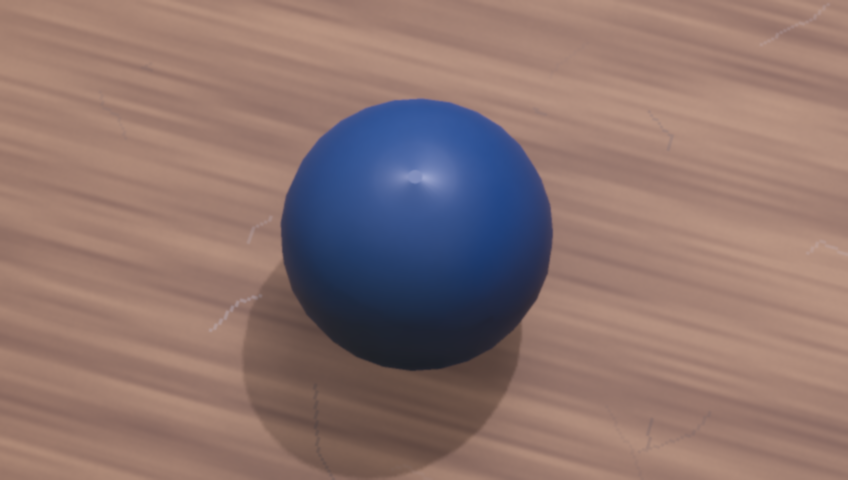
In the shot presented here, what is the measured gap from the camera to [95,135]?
0.634m

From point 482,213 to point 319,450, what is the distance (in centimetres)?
7.0

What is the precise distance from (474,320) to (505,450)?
42mm

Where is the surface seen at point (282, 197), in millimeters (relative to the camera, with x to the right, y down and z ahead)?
(-31, -9, 628)

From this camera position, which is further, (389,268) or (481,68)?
(481,68)

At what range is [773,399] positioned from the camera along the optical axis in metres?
0.607

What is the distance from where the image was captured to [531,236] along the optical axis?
0.576m

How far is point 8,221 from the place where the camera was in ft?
2.053

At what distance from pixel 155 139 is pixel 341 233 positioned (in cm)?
8.1

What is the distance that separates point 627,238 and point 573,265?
14 mm

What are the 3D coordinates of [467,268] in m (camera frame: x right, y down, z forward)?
(0.009, 0.006, 0.567)

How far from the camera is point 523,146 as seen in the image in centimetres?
63.2

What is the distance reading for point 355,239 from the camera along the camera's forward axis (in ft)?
1.860

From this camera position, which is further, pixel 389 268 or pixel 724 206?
pixel 724 206

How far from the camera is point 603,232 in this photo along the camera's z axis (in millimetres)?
623

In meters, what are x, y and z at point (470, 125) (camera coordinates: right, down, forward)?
(0.009, -0.023, 0.579)

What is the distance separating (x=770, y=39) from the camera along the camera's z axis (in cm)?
64.2

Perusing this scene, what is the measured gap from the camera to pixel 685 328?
24.18 inches

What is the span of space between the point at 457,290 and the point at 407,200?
0.021 metres

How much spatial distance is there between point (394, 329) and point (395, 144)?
0.037 meters
